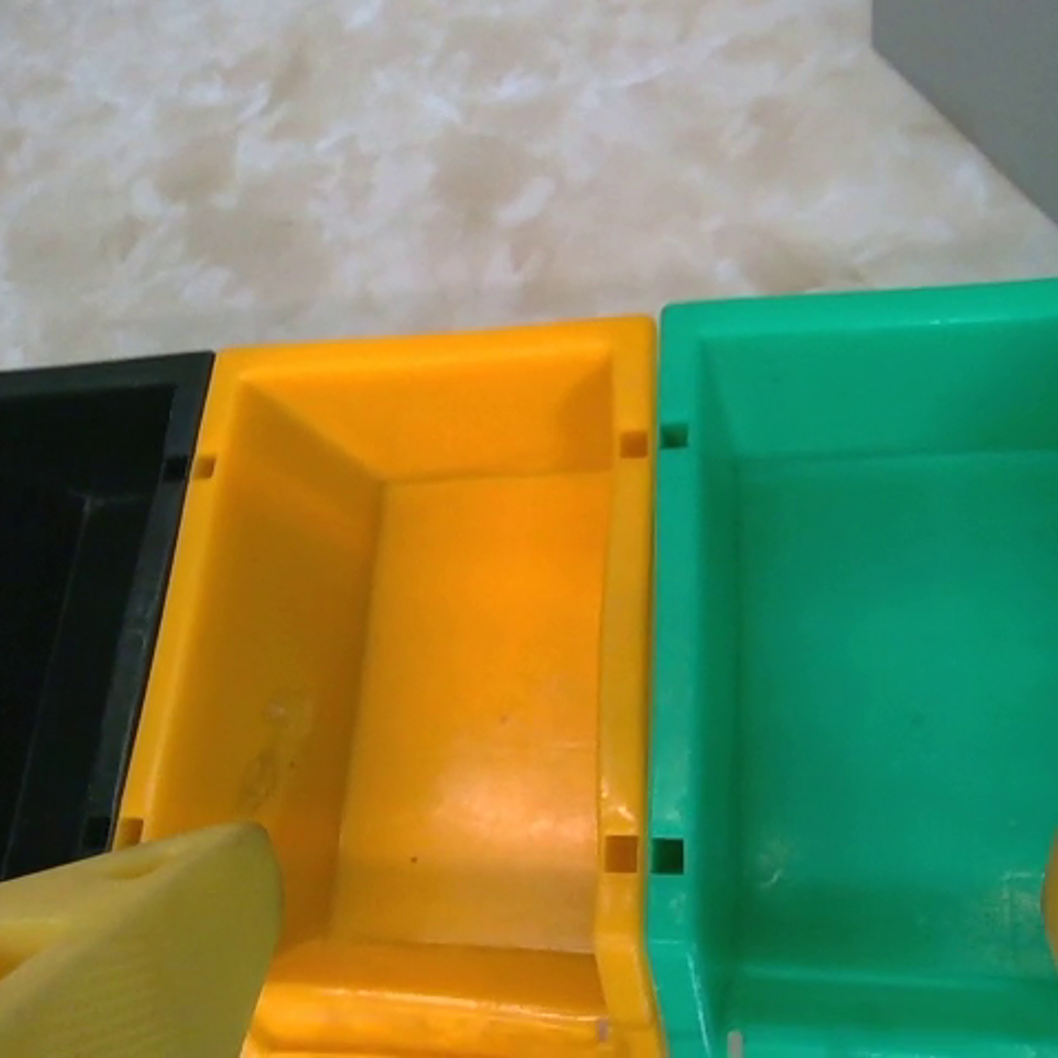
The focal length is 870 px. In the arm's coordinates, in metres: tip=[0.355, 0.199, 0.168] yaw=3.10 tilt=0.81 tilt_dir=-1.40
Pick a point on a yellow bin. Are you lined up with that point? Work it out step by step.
Yellow bin: pixel (400, 666)
Where the gripper would land, going straight down: (784, 851)
Error right in the image: about -0.117 m
Error up in the image: about 0.055 m
Image right, in the arm's axes = (cos(yaw), sin(yaw)) = (cos(3.10), sin(3.10)) = (-0.999, 0.042)
Image up, in the arm's axes = (-sin(yaw), cos(yaw)) = (-0.042, -0.999)
Move = error right * image right + error up * image up = -0.117 * (-0.999, 0.042) + 0.055 * (-0.042, -0.999) = (0.115, -0.060) m
Target = tip + move = (0.355, 0.199) + (0.115, -0.060) = (0.470, 0.139) m
Distance to move = sqrt(0.115^2 + (-0.060)^2) = 0.130 m
Lined up (within 0.02 m)? 0.130 >= 0.02, so no
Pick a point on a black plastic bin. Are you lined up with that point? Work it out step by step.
Black plastic bin: pixel (71, 457)
Where the gripper would land, going straight down: (784, 851)
Error right in the image: about -0.215 m
Error up in the image: about 0.118 m
Image right, in the arm's axes = (cos(yaw), sin(yaw)) = (cos(3.10), sin(3.10)) = (-0.999, 0.042)
Image up, in the arm's axes = (-sin(yaw), cos(yaw)) = (-0.042, -0.999)
Move = error right * image right + error up * image up = -0.215 * (-0.999, 0.042) + 0.118 * (-0.042, -0.999) = (0.210, -0.127) m
Target = tip + move = (0.355, 0.199) + (0.210, -0.127) = (0.565, 0.072) m
Distance to move = sqrt(0.210^2 + (-0.127)^2) = 0.245 m
Lined up (within 0.02 m)? 0.245 >= 0.02, so no
